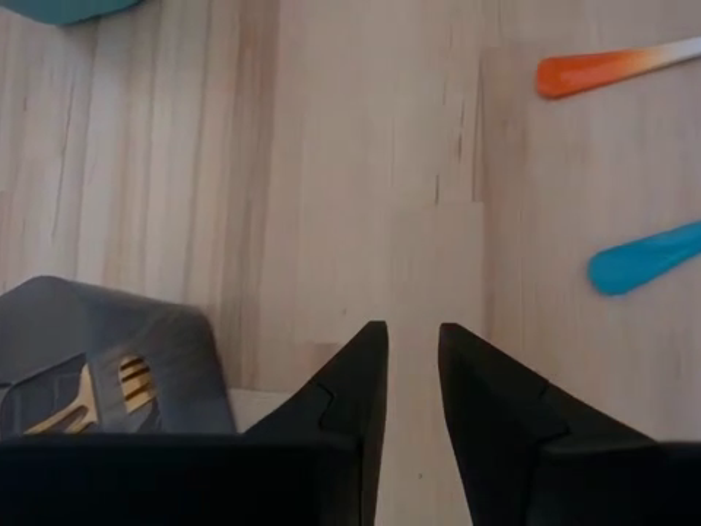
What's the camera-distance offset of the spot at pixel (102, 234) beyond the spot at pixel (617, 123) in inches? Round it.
4 inches
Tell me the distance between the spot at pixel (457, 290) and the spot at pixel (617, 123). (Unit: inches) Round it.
4 inches
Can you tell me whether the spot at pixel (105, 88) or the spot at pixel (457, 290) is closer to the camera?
the spot at pixel (457, 290)
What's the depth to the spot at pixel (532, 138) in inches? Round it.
8 inches
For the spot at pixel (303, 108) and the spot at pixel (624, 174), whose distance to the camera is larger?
the spot at pixel (303, 108)
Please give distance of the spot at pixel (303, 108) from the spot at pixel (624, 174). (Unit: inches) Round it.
6 inches
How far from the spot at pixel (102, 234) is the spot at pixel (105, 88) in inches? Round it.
4 inches
